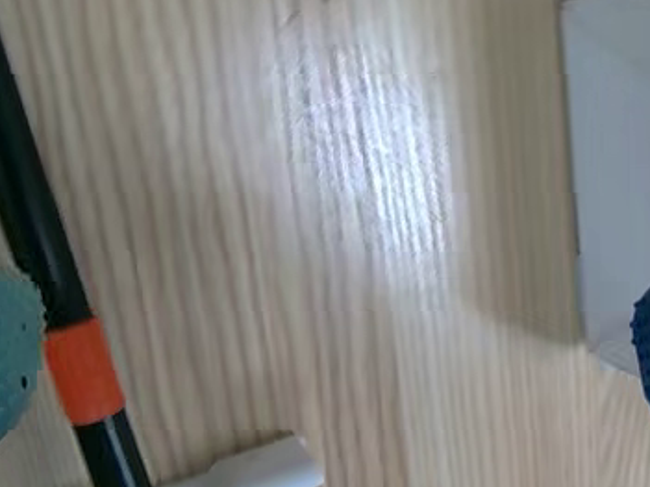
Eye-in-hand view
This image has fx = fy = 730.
(1) Say the depth of the surface at (202, 474). Use centimetres. Roughly is fine.
Solution: 20
(2) need distance the surface at (202, 474) to the surface at (80, 162)
Use centimetres. Roughly is fine.
Solution: 9
(3) Who's farther from the camera here, the surface at (80, 162) or the surface at (543, 204)?
Solution: surface at (543, 204)
(4) So how far away from us is the surface at (517, 452) in this picture? Use centimetres. Roughly is fine.
Solution: 24
(5) I'd like the distance from the camera to the surface at (0, 452). Use centimetres. Roughly is fine.
Solution: 18
(6) Give the depth of the surface at (386, 319) relative to the camera. Use centimetres. Roughly is fine.
Solution: 21
